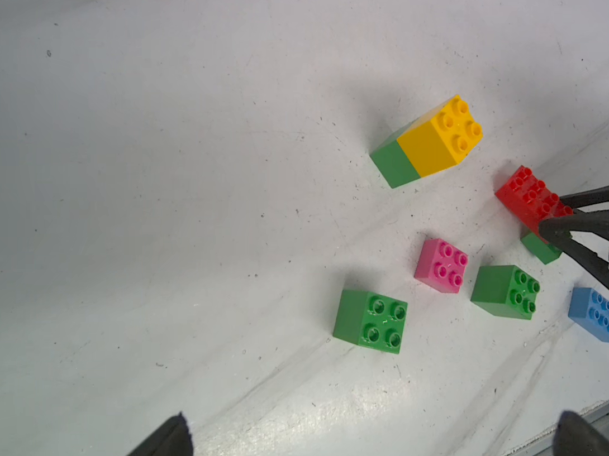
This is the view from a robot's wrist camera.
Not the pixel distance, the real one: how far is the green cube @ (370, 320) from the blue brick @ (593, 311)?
26.4 cm or so.

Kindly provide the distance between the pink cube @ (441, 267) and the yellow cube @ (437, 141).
The distance is about 9.7 cm.

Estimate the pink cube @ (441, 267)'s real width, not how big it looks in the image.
I'd estimate 3.7 cm.

